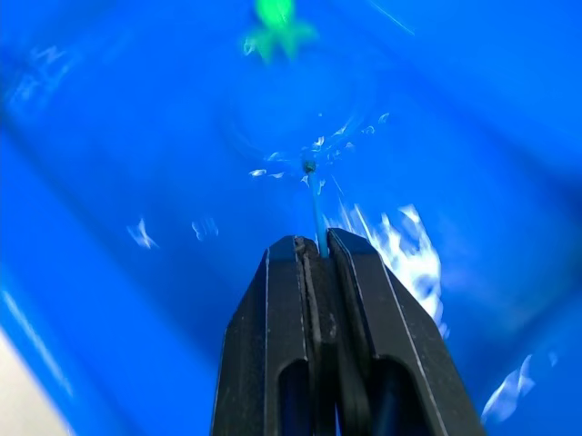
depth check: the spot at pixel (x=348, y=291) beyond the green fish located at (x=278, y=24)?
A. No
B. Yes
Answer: A
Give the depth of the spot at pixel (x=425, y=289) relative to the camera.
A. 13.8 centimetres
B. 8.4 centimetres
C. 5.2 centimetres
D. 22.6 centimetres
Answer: A
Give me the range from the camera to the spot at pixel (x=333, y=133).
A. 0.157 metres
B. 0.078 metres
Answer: A
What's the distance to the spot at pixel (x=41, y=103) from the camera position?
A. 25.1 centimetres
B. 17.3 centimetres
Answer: B
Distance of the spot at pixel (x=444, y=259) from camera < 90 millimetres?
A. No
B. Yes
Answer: A
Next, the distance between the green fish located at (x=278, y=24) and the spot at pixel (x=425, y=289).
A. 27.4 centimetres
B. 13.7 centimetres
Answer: B
